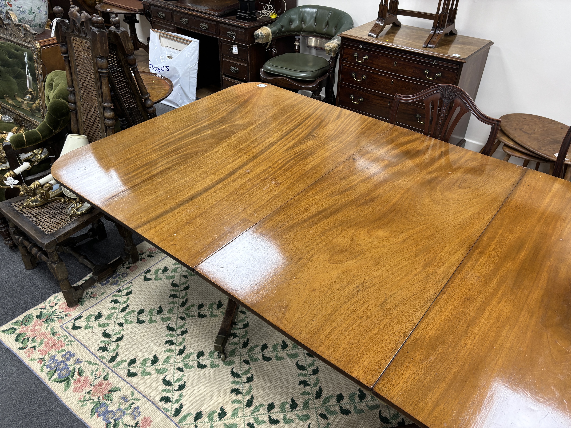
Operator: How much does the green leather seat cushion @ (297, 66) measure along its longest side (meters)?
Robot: 0.452 m
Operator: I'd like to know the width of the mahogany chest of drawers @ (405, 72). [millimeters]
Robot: 906 mm
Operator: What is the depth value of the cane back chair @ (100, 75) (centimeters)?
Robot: 250.2 cm
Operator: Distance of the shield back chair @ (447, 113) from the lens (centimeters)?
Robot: 242.1 cm
